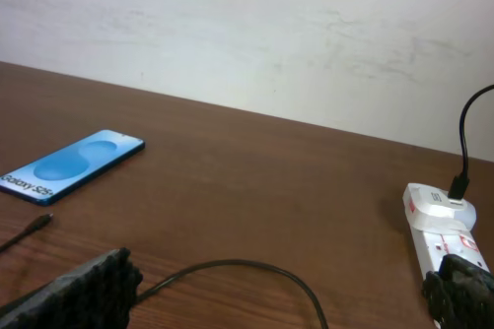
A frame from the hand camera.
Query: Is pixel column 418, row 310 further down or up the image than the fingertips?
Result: down
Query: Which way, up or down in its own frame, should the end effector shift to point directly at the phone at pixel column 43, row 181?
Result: down
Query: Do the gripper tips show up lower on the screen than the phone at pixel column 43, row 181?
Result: yes
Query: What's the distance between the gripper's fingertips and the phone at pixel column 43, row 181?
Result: about 0.371 metres
